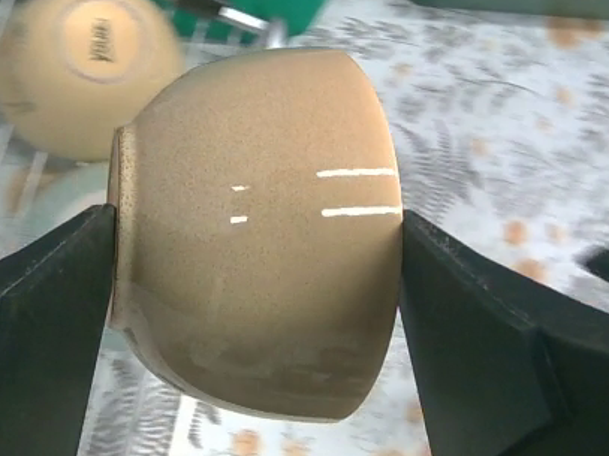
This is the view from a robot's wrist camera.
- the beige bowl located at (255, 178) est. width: 65 mm.
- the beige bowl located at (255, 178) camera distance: 131 mm.
